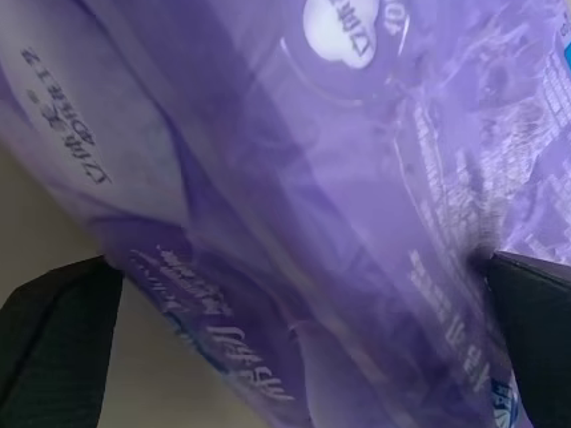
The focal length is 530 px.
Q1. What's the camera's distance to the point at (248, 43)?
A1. about 5.9 cm

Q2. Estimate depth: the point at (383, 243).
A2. about 7.2 cm

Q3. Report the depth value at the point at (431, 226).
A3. about 8.2 cm

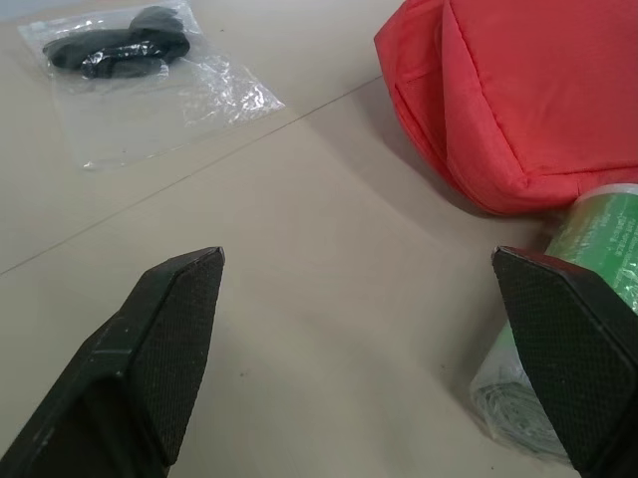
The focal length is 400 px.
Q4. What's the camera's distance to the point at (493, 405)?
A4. about 16.1 cm

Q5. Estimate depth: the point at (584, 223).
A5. about 19.5 cm

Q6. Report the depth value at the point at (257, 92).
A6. about 31.6 cm

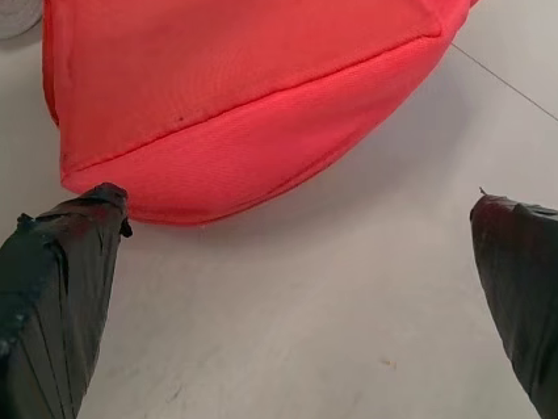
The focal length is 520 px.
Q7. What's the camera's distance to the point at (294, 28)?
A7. about 21.6 cm

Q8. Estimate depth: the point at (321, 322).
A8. about 23.0 cm

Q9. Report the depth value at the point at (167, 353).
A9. about 21.3 cm

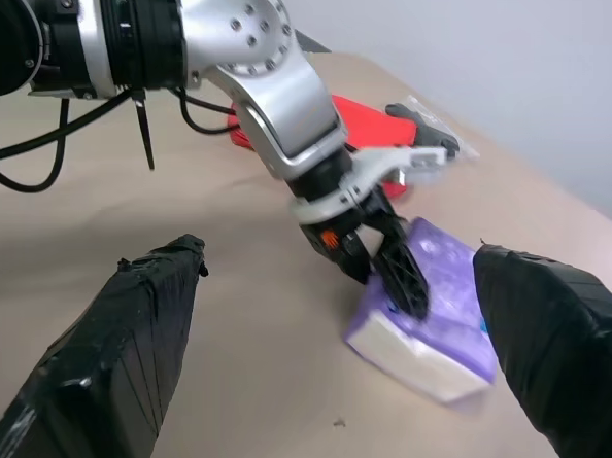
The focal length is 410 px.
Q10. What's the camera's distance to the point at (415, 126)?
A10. about 60.3 cm

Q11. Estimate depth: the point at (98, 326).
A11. about 6.1 cm

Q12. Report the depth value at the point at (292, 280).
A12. about 32.5 cm

